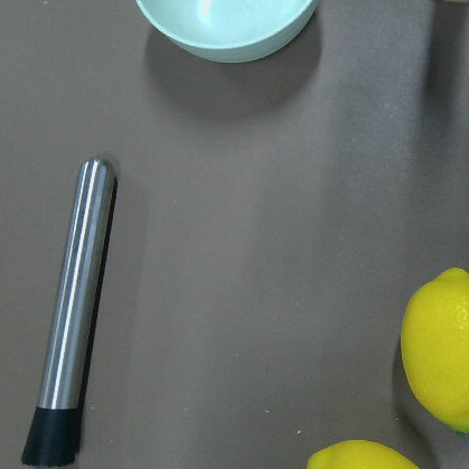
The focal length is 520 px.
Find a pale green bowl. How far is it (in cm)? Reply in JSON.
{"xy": [223, 20], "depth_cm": 39.2}
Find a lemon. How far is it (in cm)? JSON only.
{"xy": [457, 330], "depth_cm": 28.1}
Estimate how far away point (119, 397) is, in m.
0.353
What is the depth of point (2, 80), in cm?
40.7
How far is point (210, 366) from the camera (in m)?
0.352
